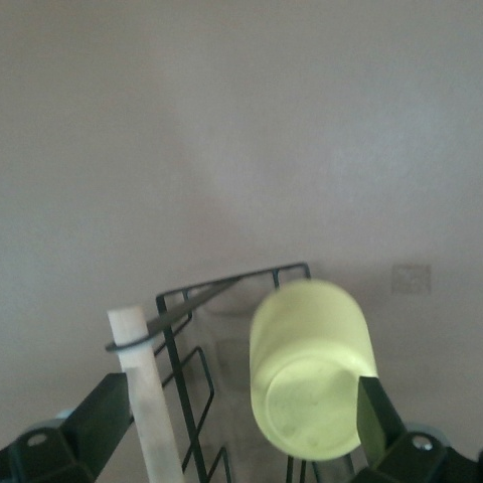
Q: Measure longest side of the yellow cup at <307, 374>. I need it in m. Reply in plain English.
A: At its longest, the yellow cup at <307, 374> measures roughly 0.094 m.
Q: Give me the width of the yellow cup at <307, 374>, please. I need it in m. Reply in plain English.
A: The yellow cup at <307, 374> is approximately 0.057 m in width.
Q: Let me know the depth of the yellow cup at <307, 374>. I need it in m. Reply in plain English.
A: The distance between the lens and the yellow cup at <307, 374> is 0.162 m.
